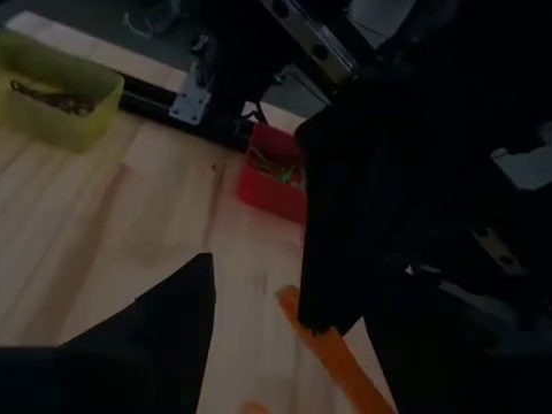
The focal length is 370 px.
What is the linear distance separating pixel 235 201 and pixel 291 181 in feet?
0.361

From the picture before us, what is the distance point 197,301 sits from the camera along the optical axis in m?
0.081

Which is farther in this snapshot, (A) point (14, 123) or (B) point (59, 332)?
(A) point (14, 123)

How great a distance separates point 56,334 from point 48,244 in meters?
0.104

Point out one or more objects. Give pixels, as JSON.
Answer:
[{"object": "orange rubber band", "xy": [329, 362]}]

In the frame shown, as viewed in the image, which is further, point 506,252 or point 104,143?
point 104,143

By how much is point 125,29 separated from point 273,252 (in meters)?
2.426

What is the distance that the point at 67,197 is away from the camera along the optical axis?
1.443ft

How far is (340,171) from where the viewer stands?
13.0 centimetres

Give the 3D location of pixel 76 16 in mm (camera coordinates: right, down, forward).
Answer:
(-1245, -1187, 2252)

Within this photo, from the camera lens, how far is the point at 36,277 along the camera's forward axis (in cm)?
36.4

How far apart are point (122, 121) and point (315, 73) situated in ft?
1.651

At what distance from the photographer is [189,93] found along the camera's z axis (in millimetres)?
640

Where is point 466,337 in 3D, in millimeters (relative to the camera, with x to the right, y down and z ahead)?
(32, 22, 64)

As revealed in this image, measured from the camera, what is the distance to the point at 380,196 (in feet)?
0.378

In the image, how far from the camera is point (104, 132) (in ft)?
1.748

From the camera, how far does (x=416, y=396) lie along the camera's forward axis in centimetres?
7.7

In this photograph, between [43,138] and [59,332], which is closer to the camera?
[59,332]
